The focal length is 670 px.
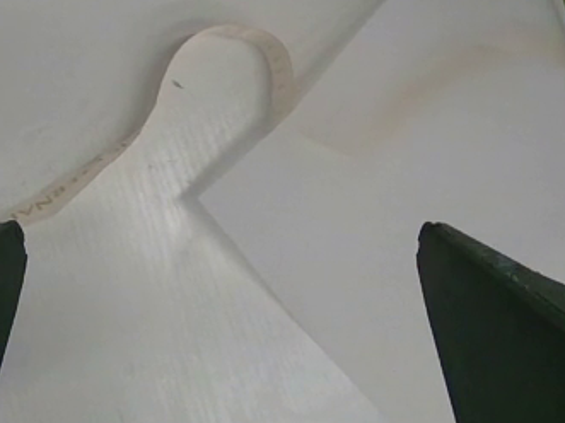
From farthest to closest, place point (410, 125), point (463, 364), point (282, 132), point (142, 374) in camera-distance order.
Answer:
point (410, 125) → point (282, 132) → point (142, 374) → point (463, 364)

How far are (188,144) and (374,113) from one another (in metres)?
0.125

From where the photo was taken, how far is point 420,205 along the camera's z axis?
0.446 meters

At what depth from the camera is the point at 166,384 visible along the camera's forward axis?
383 millimetres

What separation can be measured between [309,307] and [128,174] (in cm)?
13.7

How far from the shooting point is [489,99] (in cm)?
46.7

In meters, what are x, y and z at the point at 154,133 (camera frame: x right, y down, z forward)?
(-0.073, -0.044, 0.377)

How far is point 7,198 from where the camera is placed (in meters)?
0.348

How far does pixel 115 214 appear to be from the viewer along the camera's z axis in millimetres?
370

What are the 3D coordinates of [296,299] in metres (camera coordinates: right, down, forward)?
(0.008, 0.053, 0.413)

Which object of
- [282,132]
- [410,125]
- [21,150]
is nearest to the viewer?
[21,150]

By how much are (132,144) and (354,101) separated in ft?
0.475

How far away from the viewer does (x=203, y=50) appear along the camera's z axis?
1.273 feet

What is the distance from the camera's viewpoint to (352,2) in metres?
0.427

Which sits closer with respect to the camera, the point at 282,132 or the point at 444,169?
the point at 282,132

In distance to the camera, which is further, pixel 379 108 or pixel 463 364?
pixel 379 108

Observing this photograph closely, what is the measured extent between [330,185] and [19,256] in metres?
0.288

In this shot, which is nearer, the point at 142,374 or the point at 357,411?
the point at 142,374

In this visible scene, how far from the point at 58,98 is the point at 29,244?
8.2 cm

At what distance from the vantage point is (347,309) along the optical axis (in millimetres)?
426

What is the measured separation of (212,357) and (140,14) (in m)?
0.203

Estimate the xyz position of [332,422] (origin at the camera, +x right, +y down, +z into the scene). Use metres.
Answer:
(0.029, 0.128, 0.424)

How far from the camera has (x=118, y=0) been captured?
14.53 inches
